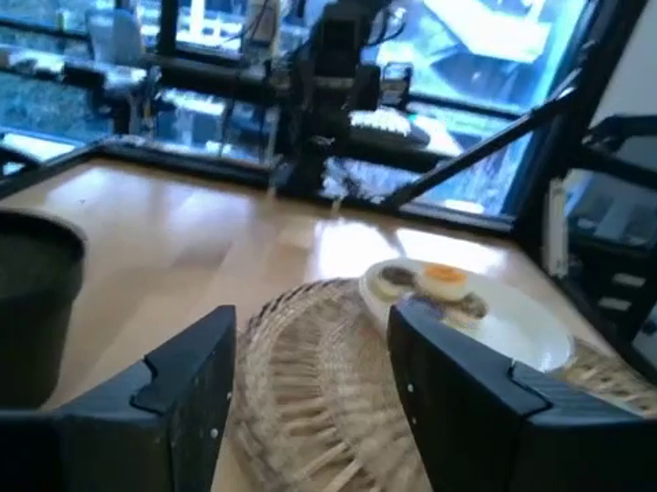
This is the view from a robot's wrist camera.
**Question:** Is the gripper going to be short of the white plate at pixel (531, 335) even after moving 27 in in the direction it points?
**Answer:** nope

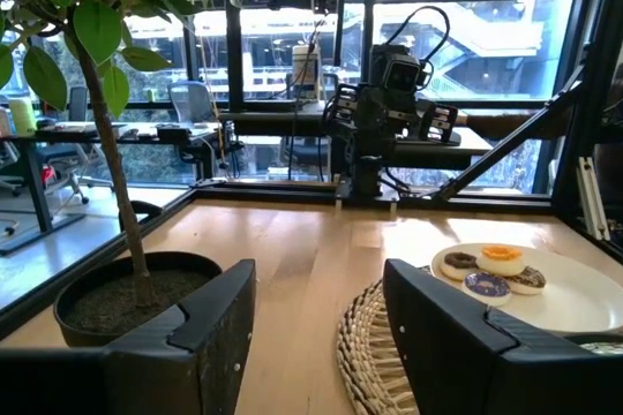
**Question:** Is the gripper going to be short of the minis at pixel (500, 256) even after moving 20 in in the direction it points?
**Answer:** nope

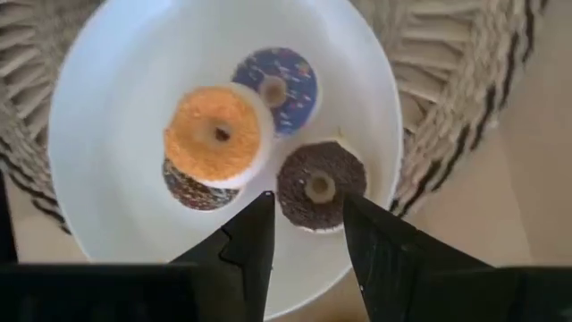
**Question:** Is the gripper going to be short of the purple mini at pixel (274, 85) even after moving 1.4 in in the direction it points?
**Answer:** yep

